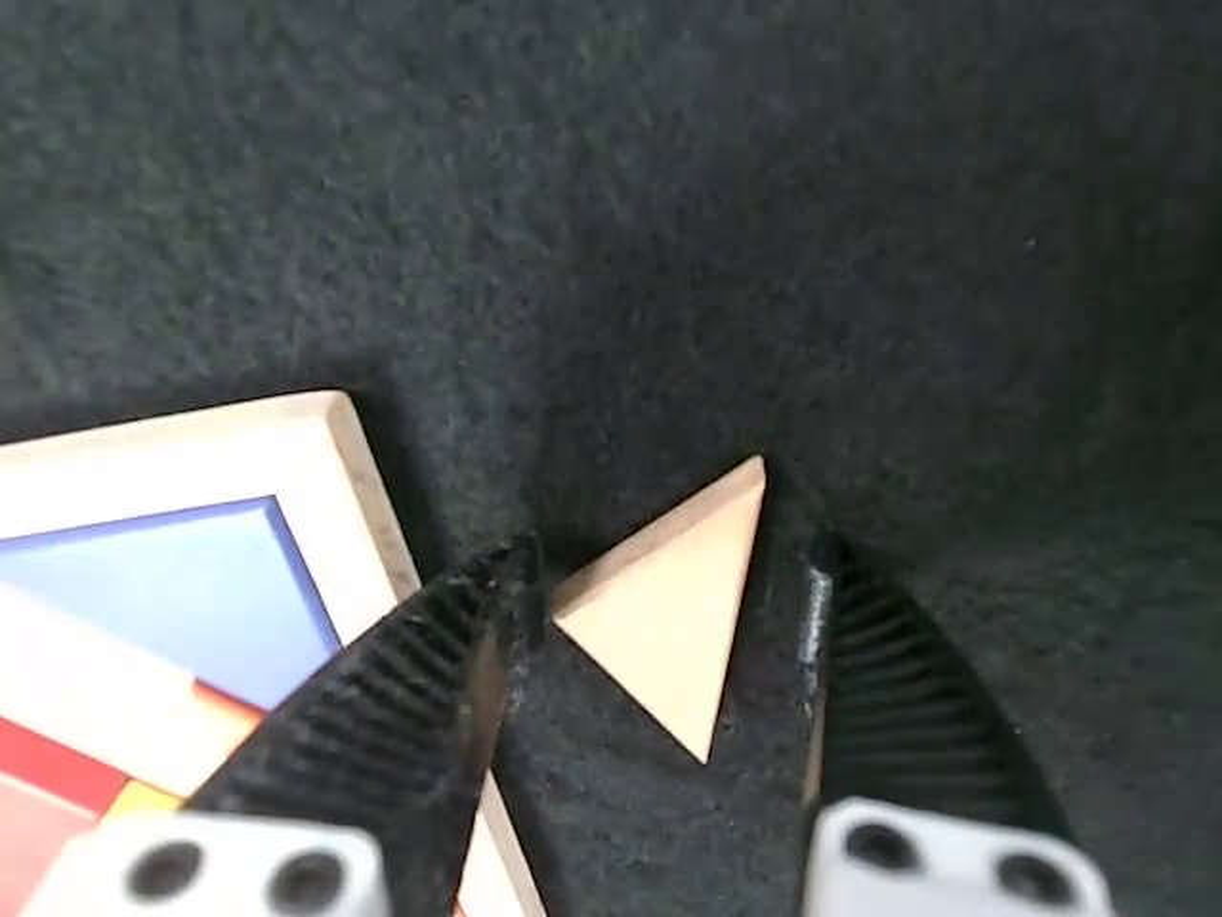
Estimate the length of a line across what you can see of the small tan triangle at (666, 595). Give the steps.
Physical size ≈ 2.4 cm
Endpoints: (571, 576), (738, 611)
Apparent size = √((738 − 571)² + (611 − 576)²) = 171 px
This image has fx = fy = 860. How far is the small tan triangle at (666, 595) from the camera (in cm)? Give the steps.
Distance = focal length × physical size / apparent size = 860 × 2.4 / 171 = 12.1 cm
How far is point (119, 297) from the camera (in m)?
0.106
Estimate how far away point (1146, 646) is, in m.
0.127
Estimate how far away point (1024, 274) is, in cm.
10.1
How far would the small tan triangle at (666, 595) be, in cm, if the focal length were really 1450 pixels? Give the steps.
Distance = focal length × physical size / apparent size = 1450 × 2.4 / 171 = 20.4 cm
